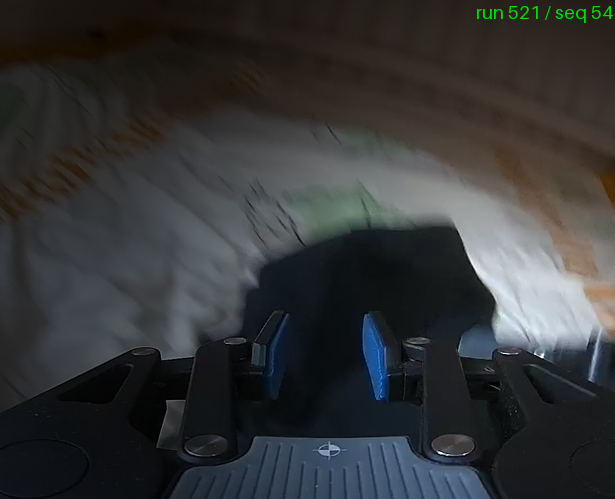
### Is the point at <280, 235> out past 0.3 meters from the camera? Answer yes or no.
yes

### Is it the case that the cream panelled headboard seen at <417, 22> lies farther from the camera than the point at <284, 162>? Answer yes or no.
yes

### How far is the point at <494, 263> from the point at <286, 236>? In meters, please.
0.297 meters

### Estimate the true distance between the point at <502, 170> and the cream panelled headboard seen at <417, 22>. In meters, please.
0.530 meters

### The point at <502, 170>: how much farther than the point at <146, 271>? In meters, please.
0.635 meters

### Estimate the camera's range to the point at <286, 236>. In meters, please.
0.476 meters

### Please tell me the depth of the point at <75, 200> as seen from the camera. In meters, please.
0.436 meters

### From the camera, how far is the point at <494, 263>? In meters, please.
0.546 meters

